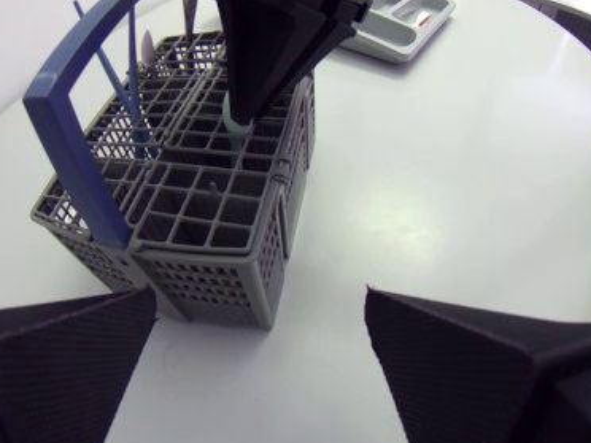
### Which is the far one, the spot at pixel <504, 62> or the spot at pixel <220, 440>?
The spot at pixel <504, 62>.

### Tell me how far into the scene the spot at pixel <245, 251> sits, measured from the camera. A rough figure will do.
16 cm.

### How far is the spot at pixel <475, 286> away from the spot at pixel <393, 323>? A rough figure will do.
22 cm.

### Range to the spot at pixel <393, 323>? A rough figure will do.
9 cm.

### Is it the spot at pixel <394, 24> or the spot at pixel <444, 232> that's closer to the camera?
The spot at pixel <444, 232>.

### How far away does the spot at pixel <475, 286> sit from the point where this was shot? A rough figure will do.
27 cm.

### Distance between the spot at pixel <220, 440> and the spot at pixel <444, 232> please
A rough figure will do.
25 cm.

